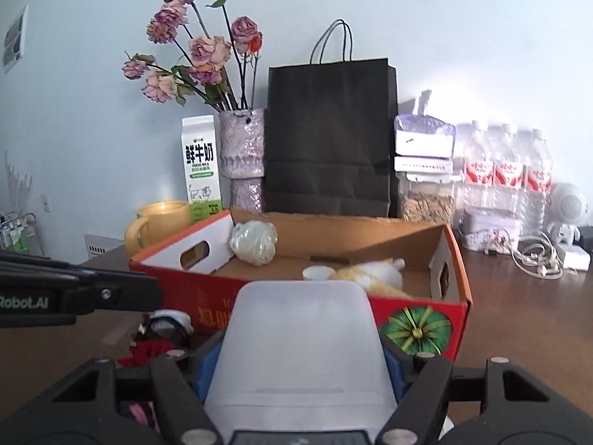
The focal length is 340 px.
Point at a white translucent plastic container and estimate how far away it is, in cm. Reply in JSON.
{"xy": [300, 320], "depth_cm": 11.8}
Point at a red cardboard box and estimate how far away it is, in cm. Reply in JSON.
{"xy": [419, 307], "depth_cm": 24.5}
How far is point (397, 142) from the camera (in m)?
0.536
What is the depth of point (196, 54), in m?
0.539
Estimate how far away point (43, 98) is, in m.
1.131
